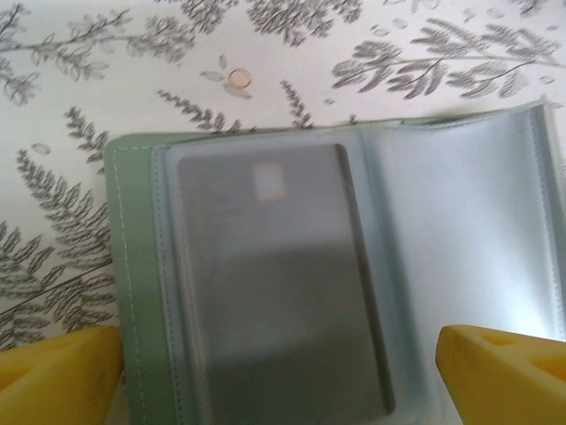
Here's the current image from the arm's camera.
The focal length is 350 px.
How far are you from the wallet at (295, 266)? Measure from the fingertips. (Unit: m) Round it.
About 0.02 m
